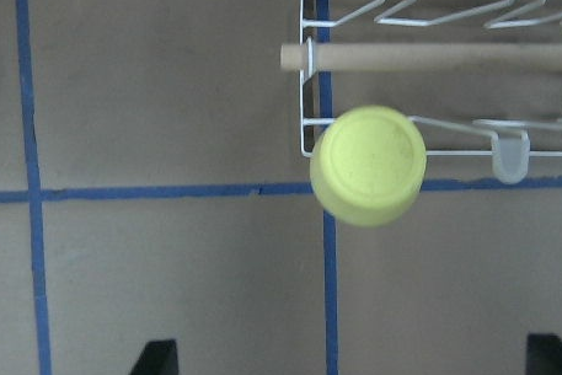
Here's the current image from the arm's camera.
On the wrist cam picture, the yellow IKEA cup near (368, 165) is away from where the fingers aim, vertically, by 0.03 meters up.
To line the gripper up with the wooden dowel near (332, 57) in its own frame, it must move 0.09 meters up.
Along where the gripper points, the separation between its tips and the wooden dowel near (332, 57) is 0.13 meters.
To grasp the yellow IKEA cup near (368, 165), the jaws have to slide right.
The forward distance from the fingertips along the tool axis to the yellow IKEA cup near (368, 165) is 0.15 meters.
